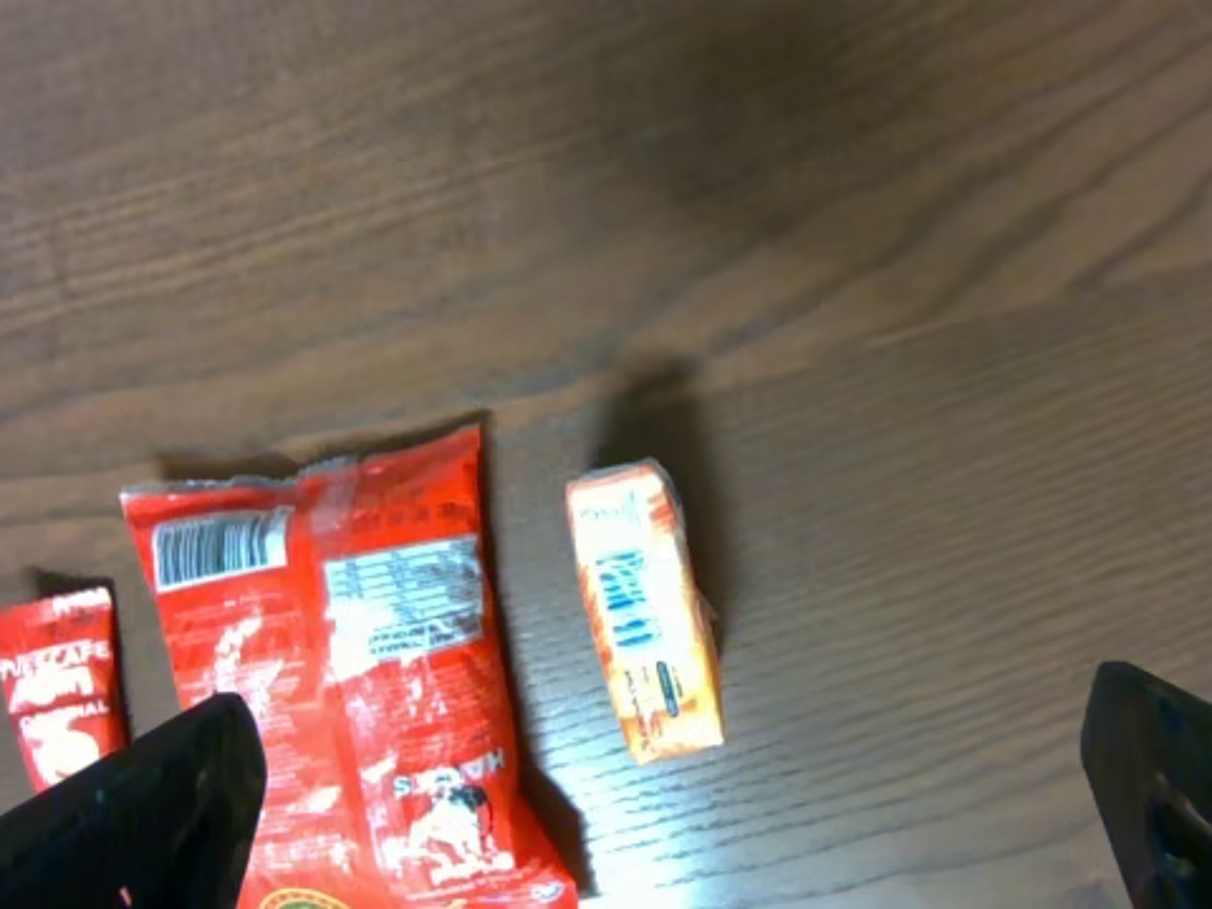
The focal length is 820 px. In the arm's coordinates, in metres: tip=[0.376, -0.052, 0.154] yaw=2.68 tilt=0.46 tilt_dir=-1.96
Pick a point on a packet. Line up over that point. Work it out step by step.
Packet: pixel (640, 592)
Where the gripper would land: (669, 603)
Offset right in the image ~ -0.007 m
Offset up in the image ~ 0.003 m
Image right, in the arm's axes = (cos(yaw), sin(yaw)) = (cos(2.68), sin(2.68)) = (-0.895, 0.445)
Image up, in the arm's axes = (-sin(yaw), cos(yaw)) = (-0.445, -0.895)
Move = offset right * image right + offset up * image up = -0.007 * (-0.895, 0.445) + 0.003 * (-0.445, -0.895) = (0.005, -0.006) m
New position = tip + move = (0.376, -0.052) + (0.005, -0.006) = (0.381, -0.058) m
Distance to move = sqrt(0.005**2 + (-0.006)**2) = 0.008 m
Lined up before the move (within 0.02 m)? 0.008 < 0.02, so yes
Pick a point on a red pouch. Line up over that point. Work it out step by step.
Red pouch: pixel (49, 635)
Where the gripper would land: (669, 603)
Offset right in the image ~ -0.198 m
Offset up in the image ~ -0.019 m
Image right, in the arm's axes = (cos(yaw), sin(yaw)) = (cos(2.68), sin(2.68)) = (-0.895, 0.445)
Image up, in the arm's axes = (-sin(yaw), cos(yaw)) = (-0.445, -0.895)
Move = offset right * image right + offset up * image up = -0.198 * (-0.895, 0.445) + (-0.019) * (-0.445, -0.895) = (0.186, -0.071) m
New position = tip + move = (0.376, -0.052) + (0.186, -0.071) = (0.562, -0.123) m
Distance to move = sqrt(0.186**2 + (-0.071)**2) = 0.199 m
Lined up before the move (within 0.02 m)? 0.199 >= 0.02, so no
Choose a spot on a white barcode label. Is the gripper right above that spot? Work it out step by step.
White barcode label: pixel (213, 546)
Where the gripper would land: (669, 603)
Offset right in the image ~ -0.132 m
Offset up in the image ~ 0.011 m
Image right, in the arm's axes = (cos(yaw), sin(yaw)) = (cos(2.68), sin(2.68)) = (-0.895, 0.445)
Image up, in the arm's axes = (-sin(yaw), cos(yaw)) = (-0.445, -0.895)
Move = offset right * image right + offset up * image up = -0.132 * (-0.895, 0.445) + 0.011 * (-0.445, -0.895) = (0.113, -0.069) m
New position = tip + move = (0.376, -0.052) + (0.113, -0.069) = (0.489, -0.121) m
Distance to move = sqrt(0.113**2 + (-0.069)**2) = 0.132 m
Lined up (within 0.02 m)? 0.132 >= 0.02, so no
